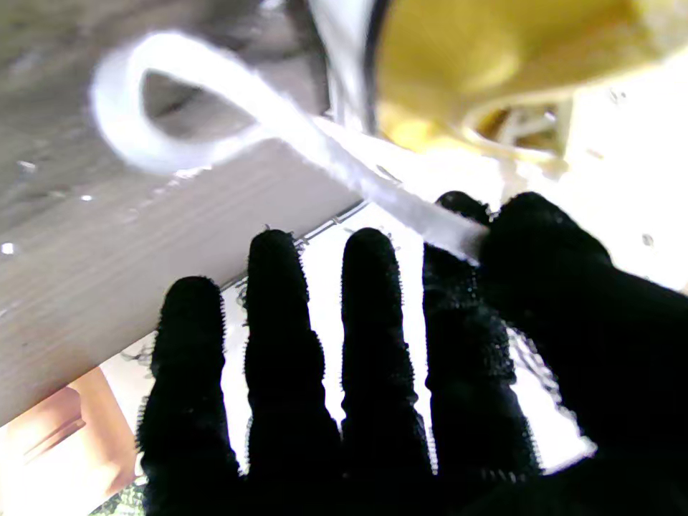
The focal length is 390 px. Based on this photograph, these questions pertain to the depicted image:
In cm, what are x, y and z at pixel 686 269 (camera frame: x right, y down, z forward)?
(53.3, 1.8, 59.7)

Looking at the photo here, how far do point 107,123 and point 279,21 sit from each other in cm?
5.5

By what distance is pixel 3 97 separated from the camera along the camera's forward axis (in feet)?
0.263

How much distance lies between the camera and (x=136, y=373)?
414 mm

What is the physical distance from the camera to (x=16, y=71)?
0.077 m

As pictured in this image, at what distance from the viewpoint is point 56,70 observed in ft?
0.270

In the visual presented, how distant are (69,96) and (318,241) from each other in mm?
430

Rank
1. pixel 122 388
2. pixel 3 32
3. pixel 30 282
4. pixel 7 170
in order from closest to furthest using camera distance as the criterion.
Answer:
pixel 3 32 → pixel 7 170 → pixel 30 282 → pixel 122 388

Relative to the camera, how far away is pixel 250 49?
0.114 m

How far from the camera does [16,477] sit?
36.4 cm

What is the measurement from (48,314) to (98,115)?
0.160 meters

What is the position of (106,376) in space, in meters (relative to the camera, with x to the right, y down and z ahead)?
(-0.249, 0.124, 0.409)

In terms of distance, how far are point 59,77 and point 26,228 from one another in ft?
0.212

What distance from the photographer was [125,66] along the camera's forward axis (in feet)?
0.307

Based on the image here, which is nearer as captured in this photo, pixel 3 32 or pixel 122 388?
pixel 3 32

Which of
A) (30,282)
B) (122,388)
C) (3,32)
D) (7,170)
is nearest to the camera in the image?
(3,32)

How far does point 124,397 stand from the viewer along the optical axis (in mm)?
404

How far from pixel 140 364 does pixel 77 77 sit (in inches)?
15.61

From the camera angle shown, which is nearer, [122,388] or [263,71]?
[263,71]

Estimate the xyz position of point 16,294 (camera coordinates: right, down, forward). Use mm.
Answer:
(-139, 16, 165)

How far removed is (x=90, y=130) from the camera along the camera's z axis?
10.5 cm

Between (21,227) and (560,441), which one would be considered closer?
(21,227)

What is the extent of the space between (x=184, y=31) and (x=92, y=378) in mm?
423
